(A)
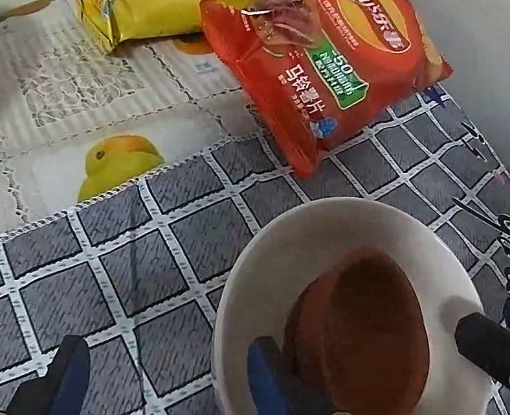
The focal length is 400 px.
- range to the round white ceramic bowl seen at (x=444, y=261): 0.16 meters
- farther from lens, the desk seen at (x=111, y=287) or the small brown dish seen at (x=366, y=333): the desk
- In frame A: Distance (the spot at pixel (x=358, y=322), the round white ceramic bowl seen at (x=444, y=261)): 0.06 meters
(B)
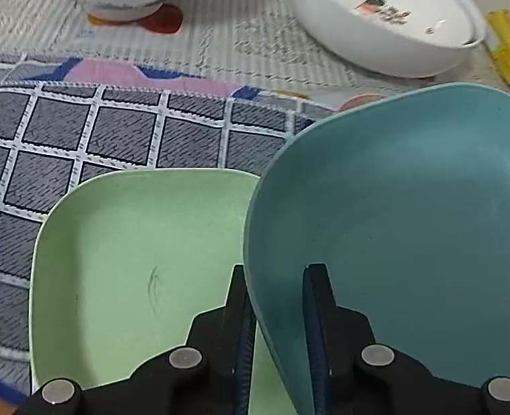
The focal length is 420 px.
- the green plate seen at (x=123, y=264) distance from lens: 0.21 meters
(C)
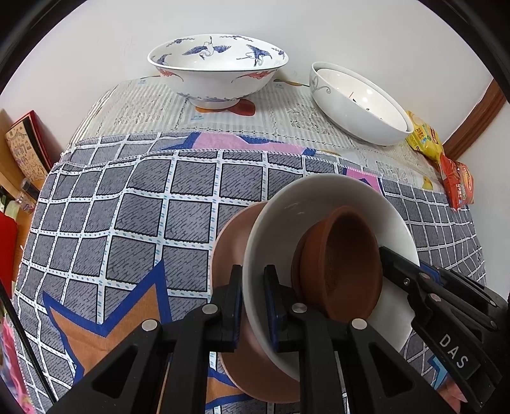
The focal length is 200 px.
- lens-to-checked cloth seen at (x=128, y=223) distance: 0.13 meters
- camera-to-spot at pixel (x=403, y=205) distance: 0.22 meters
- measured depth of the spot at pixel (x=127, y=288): 0.12 meters
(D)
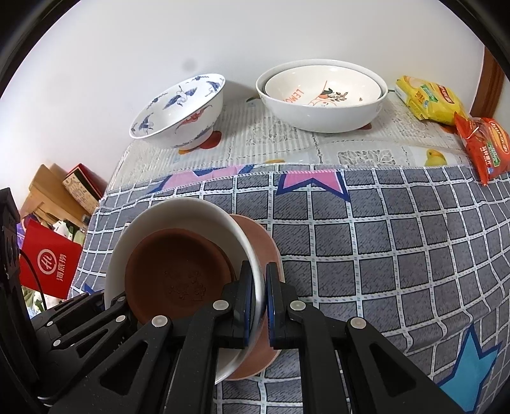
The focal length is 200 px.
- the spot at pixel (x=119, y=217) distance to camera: 0.26 meters
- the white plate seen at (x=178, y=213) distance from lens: 0.13 meters
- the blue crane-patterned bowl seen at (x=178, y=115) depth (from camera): 0.33 meters
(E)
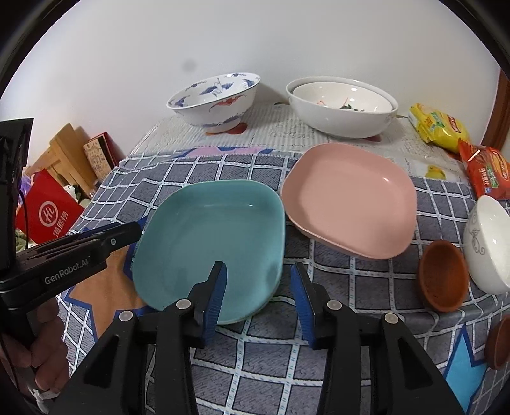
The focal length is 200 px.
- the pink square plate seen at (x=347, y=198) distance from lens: 0.20 meters
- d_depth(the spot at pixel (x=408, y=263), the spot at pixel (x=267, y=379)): 0.04 meters
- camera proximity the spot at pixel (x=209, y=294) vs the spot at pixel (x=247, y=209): the spot at pixel (x=209, y=294)
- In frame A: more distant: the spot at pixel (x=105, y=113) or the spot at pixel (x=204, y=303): the spot at pixel (x=105, y=113)
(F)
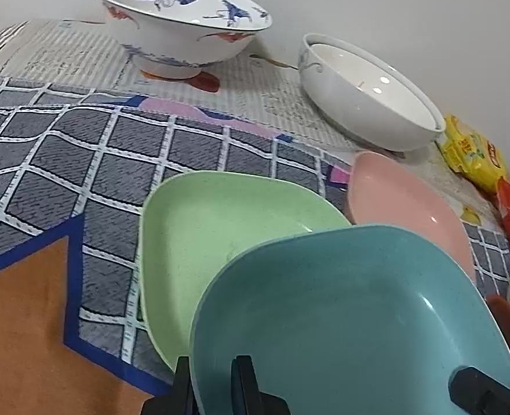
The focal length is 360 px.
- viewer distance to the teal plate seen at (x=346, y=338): 0.15 meters
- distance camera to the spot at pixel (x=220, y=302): 0.13 meters
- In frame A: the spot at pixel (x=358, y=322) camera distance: 0.14 meters
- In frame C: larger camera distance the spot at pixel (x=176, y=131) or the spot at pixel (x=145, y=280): the spot at pixel (x=176, y=131)
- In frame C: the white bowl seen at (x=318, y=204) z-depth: 0.12 meters
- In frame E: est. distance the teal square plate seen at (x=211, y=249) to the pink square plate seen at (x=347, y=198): 0.16 meters
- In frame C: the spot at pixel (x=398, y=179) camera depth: 0.23 meters
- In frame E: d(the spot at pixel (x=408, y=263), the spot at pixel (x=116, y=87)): 0.76 meters
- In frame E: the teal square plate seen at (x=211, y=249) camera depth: 0.18 meters
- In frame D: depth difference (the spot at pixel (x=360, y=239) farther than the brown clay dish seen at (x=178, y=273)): 0.05 meters
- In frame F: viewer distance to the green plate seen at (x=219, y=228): 0.22 meters
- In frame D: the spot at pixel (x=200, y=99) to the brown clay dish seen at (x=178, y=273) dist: 0.34 meters
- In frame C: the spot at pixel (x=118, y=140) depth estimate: 0.18 meters
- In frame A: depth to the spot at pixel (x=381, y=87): 0.24 meters
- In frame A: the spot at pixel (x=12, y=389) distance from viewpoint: 0.14 meters
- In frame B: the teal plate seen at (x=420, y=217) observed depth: 0.15 meters
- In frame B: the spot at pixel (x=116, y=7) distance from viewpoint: 0.27 meters
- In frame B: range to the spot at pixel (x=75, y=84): 0.24 meters
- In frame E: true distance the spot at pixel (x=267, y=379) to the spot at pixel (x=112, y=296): 0.19 meters
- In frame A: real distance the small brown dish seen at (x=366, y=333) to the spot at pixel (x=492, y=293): 0.13 meters
